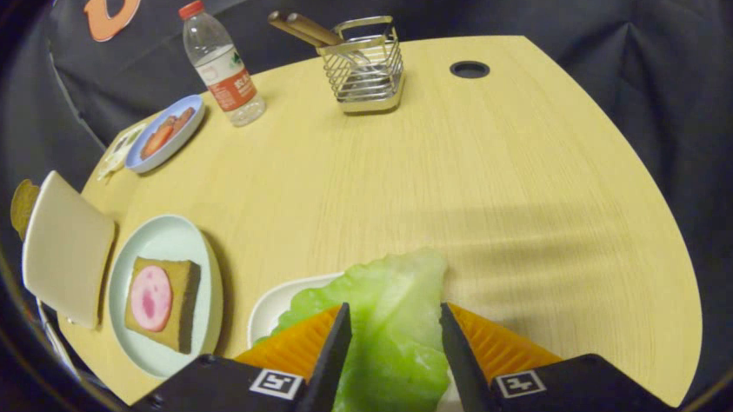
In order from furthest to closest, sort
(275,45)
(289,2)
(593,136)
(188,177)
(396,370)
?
1. (275,45)
2. (289,2)
3. (188,177)
4. (593,136)
5. (396,370)

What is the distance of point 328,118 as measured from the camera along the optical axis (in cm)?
33.1

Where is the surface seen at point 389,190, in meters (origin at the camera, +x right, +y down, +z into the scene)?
(0.020, -0.015, 0.239)

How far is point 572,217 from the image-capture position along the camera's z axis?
0.175 m

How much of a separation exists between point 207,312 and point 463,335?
7.14 inches

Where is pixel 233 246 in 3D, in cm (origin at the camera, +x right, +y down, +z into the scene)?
(-12.7, 4.5, 24.2)

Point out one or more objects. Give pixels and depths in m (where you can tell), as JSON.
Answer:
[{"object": "wire basket", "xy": [363, 70]}, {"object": "water bottle", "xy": [221, 64]}, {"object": "white tray", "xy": [268, 308], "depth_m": 0.191}, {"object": "wooden table", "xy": [497, 164], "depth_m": 0.225}, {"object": "pale green plate", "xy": [163, 243]}, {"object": "toaster", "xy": [64, 247]}]

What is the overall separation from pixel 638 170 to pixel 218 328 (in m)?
0.409

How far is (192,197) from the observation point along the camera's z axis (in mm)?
309

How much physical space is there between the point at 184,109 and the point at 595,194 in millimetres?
701

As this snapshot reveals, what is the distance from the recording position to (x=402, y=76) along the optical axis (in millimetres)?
331

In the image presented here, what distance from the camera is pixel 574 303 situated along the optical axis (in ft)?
0.446

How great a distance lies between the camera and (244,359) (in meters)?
0.082

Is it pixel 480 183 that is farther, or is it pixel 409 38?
pixel 409 38

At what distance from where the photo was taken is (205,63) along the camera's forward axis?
0.279 meters

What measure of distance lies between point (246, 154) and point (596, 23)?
843 millimetres

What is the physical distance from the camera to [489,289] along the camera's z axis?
163 millimetres

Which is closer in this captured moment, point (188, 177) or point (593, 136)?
point (593, 136)
